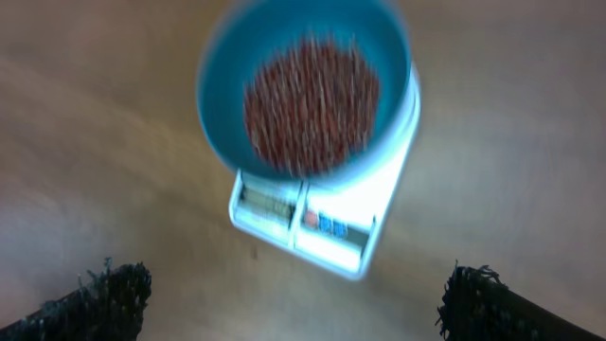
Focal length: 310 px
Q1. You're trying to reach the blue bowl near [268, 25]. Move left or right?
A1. Left

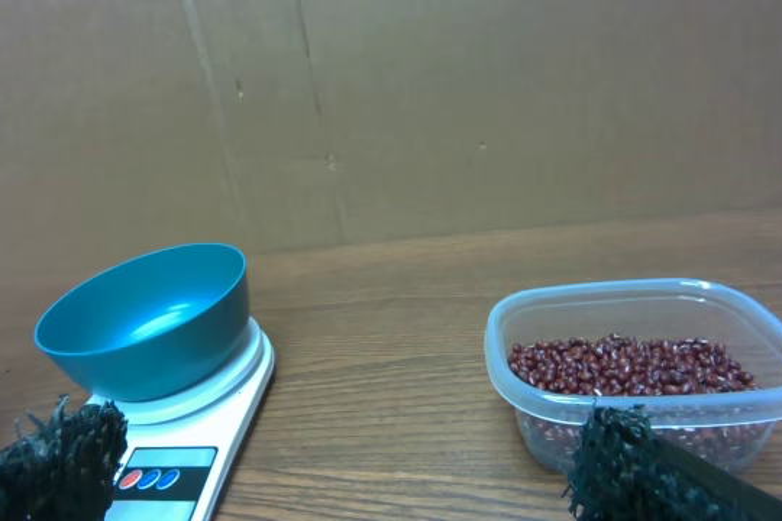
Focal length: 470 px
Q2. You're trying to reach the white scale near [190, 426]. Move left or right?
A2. Left

